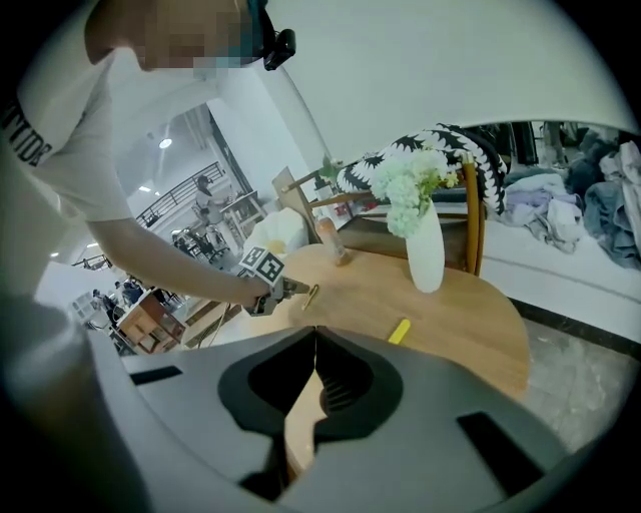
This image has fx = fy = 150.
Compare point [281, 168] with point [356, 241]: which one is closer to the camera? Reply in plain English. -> Point [356, 241] is the nearer one.
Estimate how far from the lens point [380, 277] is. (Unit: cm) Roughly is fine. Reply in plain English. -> I'd estimate 42 centimetres.
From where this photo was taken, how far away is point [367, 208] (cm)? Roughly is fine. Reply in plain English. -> About 112 centimetres.
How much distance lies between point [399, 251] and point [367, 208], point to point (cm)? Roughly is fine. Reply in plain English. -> Close to 74 centimetres.
